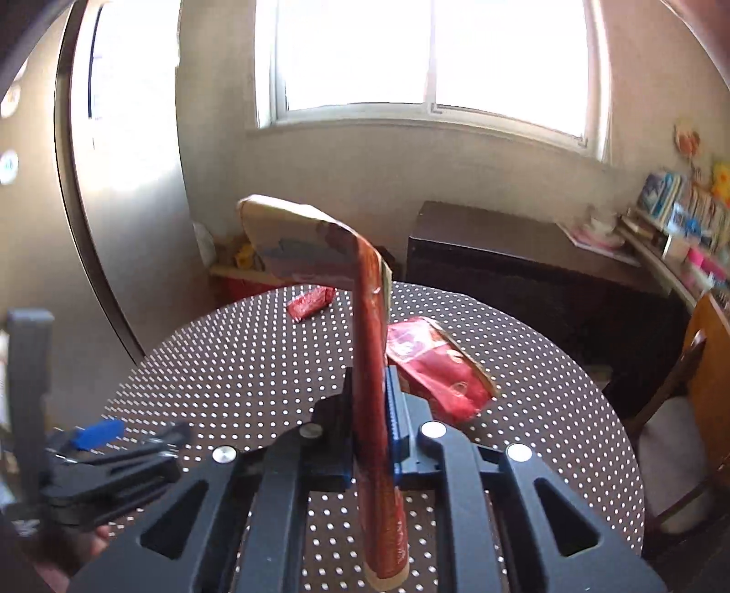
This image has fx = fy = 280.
Find the depth of the surface at <278, 93>. I need it in centimeters.
=> The depth is 101.7 cm.
Compute the depth of the surface at <373, 471> in camera coordinates. I need it in centimeters.
=> Roughly 7.5 cm from the viewpoint.
Tell me the distance from the viewpoint to the surface at <245, 458>. I need it in centimeters.
=> The surface at <245, 458> sits about 6.7 cm away.
The surface at <215, 401> or the surface at <389, 390>: which one is nearer the camera?
=> The surface at <389, 390>, I think.
